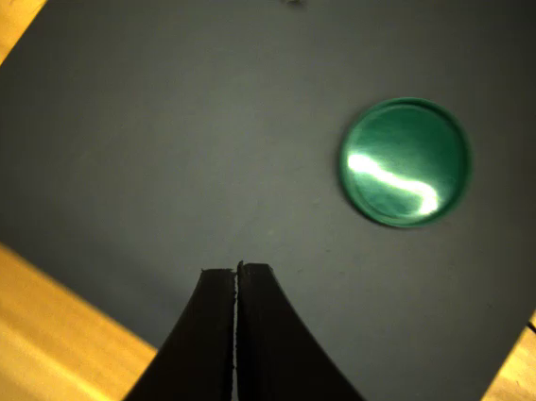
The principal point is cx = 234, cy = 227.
What translation vector, in centimeters, points from the camera to the shiny green disc? Axes: x right, y down, z forward. (10.0, -3.9, 33.8)
